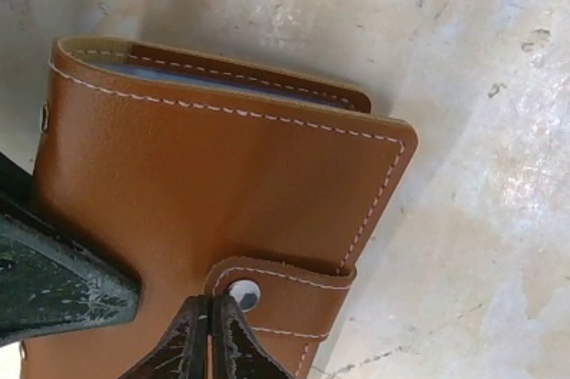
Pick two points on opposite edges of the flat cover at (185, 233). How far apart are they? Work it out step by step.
Real size ≈ 7.3 cm
Edge pixels: (57, 216), (357, 258)
Size in pixels = √((357 − 57)² + (258 − 216)²) = 303 px
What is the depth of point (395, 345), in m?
0.175
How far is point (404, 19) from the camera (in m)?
0.143
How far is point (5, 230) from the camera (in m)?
0.126
